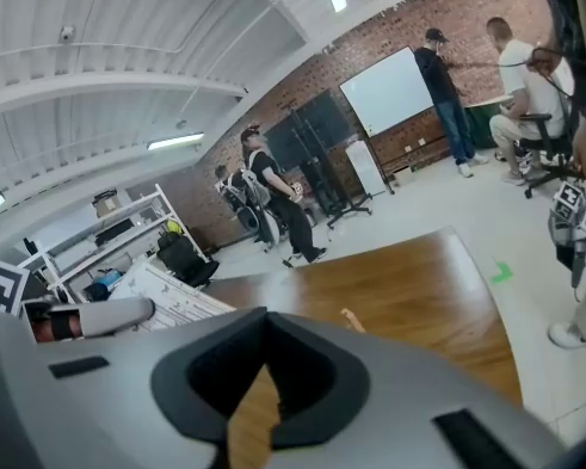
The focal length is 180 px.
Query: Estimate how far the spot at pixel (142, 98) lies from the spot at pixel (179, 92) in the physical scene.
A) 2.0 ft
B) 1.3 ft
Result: A)
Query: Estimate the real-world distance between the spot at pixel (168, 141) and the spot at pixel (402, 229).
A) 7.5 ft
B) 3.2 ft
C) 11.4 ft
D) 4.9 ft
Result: C)
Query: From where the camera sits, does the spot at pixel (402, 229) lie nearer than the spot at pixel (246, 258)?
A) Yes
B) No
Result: A)
